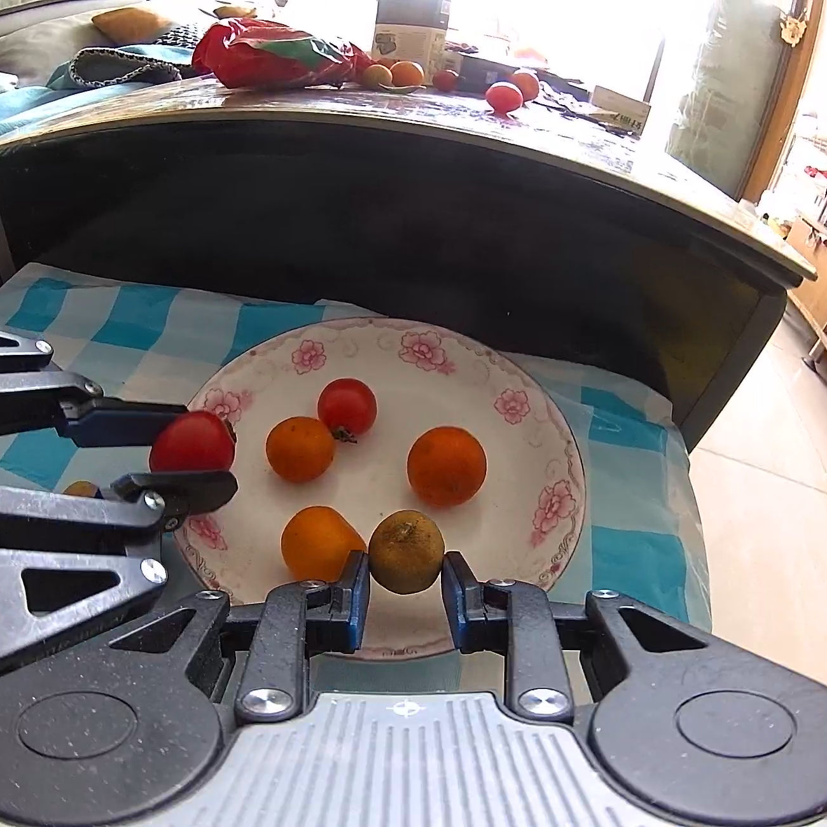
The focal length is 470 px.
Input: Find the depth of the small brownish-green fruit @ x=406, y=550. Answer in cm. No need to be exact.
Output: The camera is 13 centimetres from the small brownish-green fruit @ x=406, y=550.
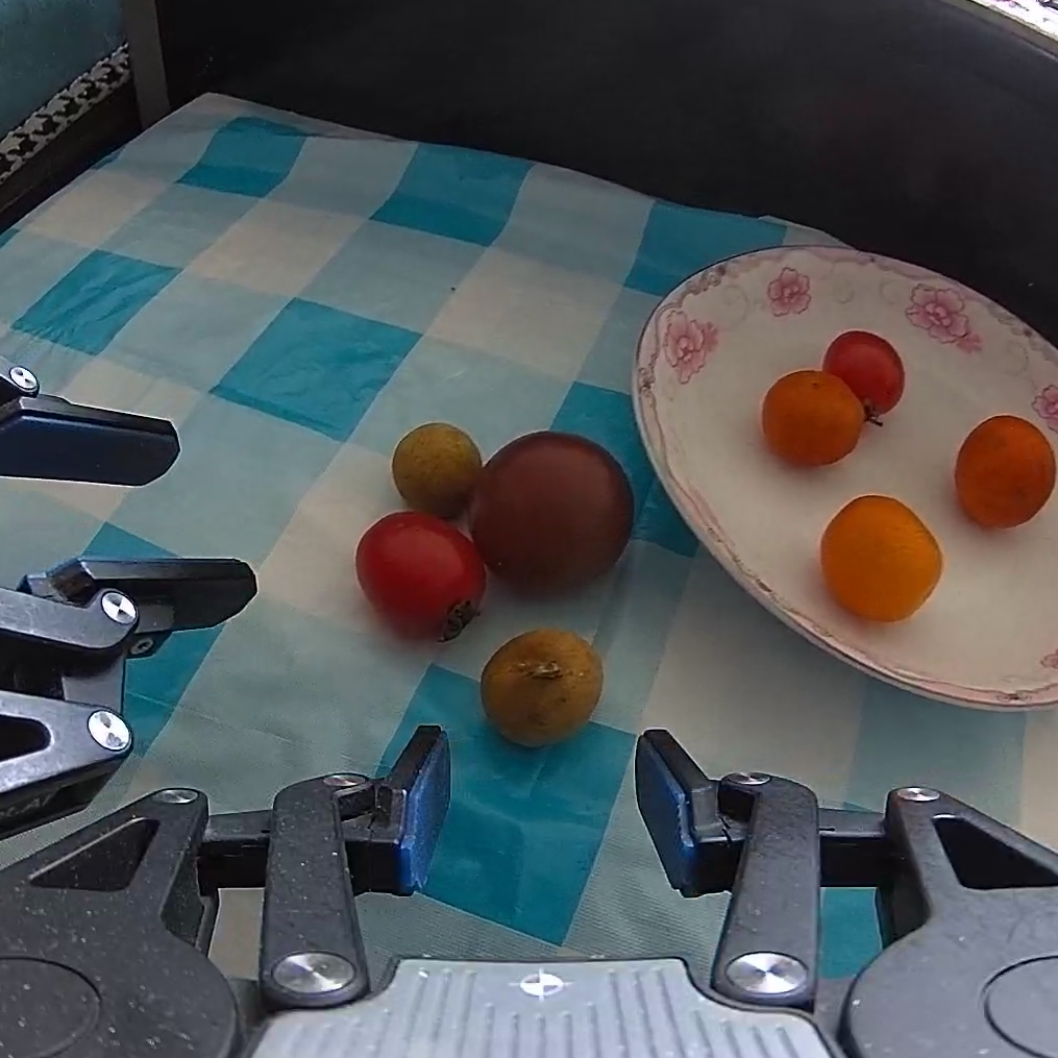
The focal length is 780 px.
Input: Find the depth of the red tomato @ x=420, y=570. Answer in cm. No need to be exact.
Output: The camera is 18 centimetres from the red tomato @ x=420, y=570.
